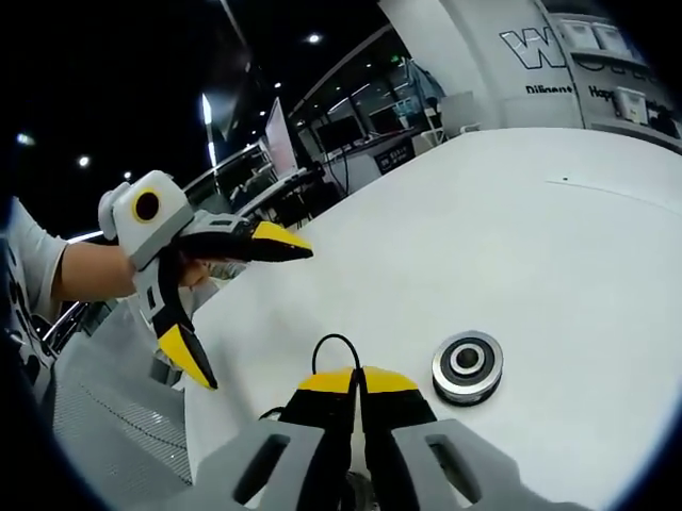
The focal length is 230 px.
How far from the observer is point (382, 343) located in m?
0.163

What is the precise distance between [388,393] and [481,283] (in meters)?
0.130

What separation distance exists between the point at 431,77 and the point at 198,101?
3.161m

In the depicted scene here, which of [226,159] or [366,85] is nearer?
[366,85]

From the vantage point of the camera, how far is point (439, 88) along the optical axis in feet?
5.223

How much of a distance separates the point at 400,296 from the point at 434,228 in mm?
117

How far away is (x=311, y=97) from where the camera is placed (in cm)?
382.9

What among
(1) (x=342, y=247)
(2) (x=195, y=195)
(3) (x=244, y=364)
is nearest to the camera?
(3) (x=244, y=364)

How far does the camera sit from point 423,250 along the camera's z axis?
0.238m

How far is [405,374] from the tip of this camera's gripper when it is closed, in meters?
0.035

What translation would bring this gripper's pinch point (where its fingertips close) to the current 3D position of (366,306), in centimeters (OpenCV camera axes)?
(1.1, -2.1, 8.1)

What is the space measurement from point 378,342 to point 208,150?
504.2 cm

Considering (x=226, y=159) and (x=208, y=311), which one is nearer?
(x=208, y=311)

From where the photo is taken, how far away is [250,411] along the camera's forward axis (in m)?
0.149

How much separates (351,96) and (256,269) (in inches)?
165.11

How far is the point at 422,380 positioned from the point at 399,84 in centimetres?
382.4

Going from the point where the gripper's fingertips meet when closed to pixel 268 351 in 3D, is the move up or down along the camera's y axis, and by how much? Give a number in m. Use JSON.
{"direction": "down", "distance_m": 0.031}

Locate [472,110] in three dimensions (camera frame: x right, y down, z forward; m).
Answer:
(1.114, -1.383, 1.487)

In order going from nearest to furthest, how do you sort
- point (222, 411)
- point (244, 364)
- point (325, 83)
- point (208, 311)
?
point (222, 411)
point (244, 364)
point (208, 311)
point (325, 83)

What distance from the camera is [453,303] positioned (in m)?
0.161

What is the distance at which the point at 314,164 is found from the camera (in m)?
0.680

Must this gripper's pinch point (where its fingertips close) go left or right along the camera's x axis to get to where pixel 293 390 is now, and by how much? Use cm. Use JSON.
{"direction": "left", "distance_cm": 4.9}

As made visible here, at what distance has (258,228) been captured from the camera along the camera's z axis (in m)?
0.160

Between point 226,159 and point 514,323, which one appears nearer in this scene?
point 514,323

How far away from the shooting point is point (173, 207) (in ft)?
0.489

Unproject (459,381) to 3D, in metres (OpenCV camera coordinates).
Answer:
(0.057, 0.062, 0.095)

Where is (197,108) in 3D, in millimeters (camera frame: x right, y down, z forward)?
(-2353, -2381, 2268)
